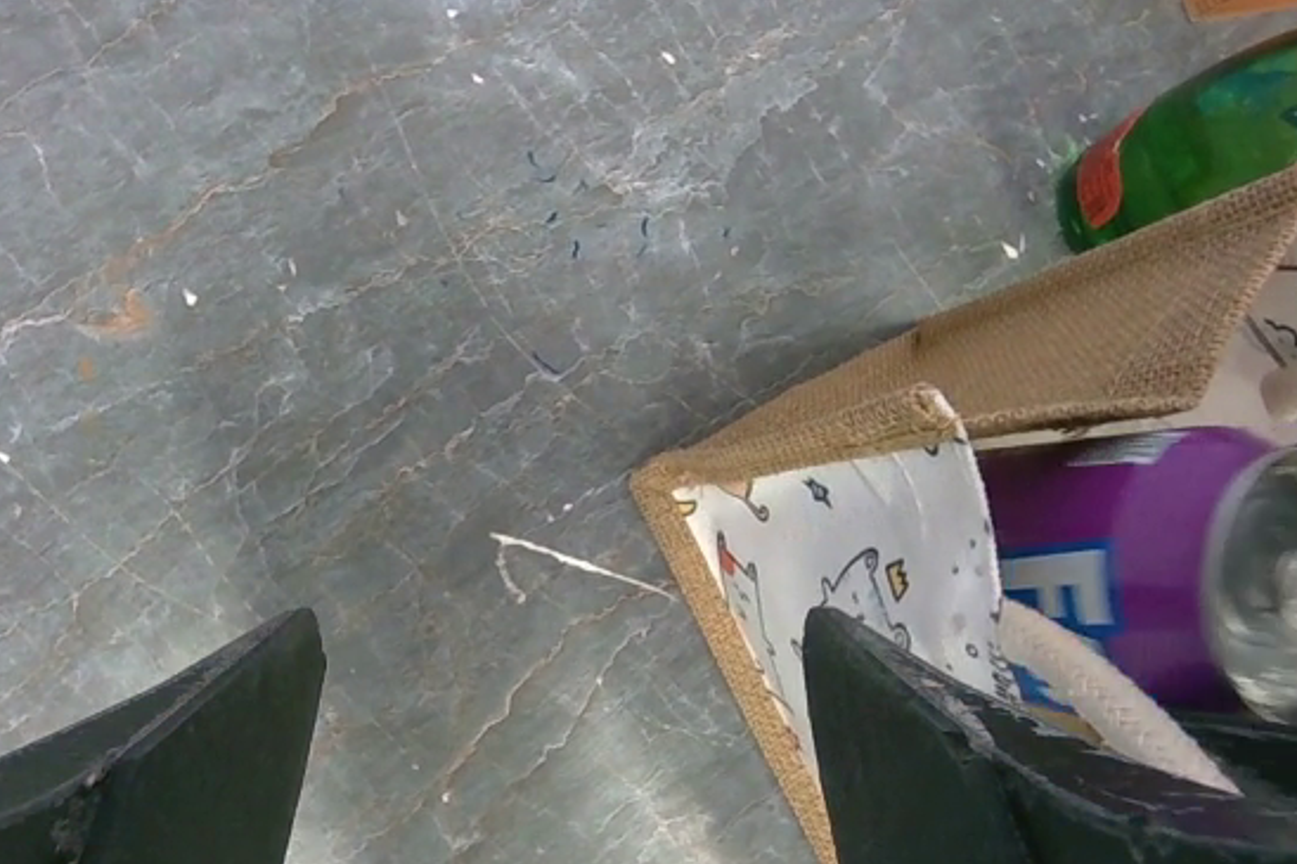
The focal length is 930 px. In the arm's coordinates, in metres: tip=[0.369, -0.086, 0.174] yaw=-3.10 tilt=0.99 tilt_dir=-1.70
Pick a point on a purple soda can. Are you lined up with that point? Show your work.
Purple soda can: at (1163, 545)
Where the gripper would land if lowered vertically: (441, 606)
Offset right in the picture ≈ 0.117 m
Offset up in the picture ≈ 0.012 m
Picture right, in the arm's axes = (cos(yaw), sin(yaw)) = (cos(-3.10), sin(-3.10)) = (-0.999, -0.042)
Picture up, in the arm's axes = (-sin(yaw), cos(yaw)) = (0.042, -0.999)
Move = offset right * picture right + offset up * picture up = 0.117 * (-0.999, -0.042) + 0.012 * (0.042, -0.999) = (-0.116, -0.017) m
New position = tip + move = (0.369, -0.086) + (-0.116, -0.017) = (0.253, -0.103) m
Length of the move = sqrt((-0.116)^2 + (-0.017)^2) = 0.117 m
Lined up (within 0.02 m)? 0.117 >= 0.02, so no
